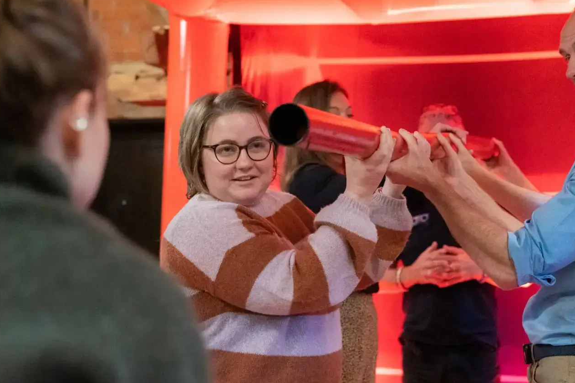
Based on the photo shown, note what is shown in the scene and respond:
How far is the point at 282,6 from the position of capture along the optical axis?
3062 mm

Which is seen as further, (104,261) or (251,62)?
(251,62)

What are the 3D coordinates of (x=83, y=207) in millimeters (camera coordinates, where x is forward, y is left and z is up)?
(701, 198, -16)

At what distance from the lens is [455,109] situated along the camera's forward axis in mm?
2742

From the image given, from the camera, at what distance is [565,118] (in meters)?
3.15

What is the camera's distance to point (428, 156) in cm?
147

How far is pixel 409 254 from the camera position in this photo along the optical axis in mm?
2457

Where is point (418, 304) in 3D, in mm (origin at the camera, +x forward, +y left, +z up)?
(2382, -441, -382)

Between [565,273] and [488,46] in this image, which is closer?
[565,273]

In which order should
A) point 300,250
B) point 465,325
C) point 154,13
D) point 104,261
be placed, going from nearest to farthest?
point 104,261 → point 300,250 → point 465,325 → point 154,13

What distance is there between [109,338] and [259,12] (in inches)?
104

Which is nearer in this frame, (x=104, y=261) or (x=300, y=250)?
(x=104, y=261)

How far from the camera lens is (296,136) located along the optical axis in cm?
109

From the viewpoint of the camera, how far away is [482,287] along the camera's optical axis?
2384 millimetres

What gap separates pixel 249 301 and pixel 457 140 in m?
0.71

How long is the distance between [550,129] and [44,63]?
2.94 m

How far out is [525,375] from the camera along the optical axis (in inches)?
123

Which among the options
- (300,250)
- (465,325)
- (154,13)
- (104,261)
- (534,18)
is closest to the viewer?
(104,261)

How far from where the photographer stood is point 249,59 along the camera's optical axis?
340 centimetres

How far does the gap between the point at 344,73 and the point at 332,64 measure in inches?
2.9

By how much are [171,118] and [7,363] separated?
249 cm

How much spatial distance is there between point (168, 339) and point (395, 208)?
993 millimetres

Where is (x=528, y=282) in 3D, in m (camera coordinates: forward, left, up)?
(1.49, -0.51, -0.19)
